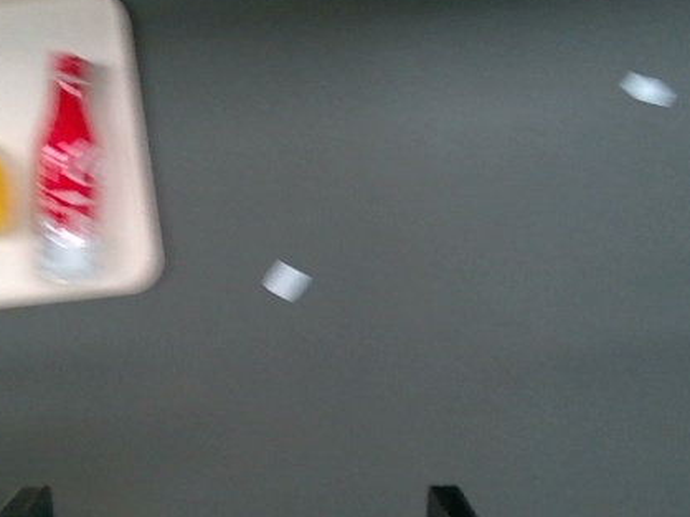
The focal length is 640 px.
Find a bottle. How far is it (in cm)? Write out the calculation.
Position in the image: (70, 151)
Edge pixels: (69, 53), (69, 281)
Size in pixels = 281 - 53 = 228 px
Real size ~ 19.7 cm
Distance from the camera = focal length * real size / size in pixels = 640 * 19.7 / 228 = 55.3 cm
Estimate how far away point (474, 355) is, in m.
0.610
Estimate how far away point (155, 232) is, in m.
0.577
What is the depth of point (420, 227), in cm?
58.8
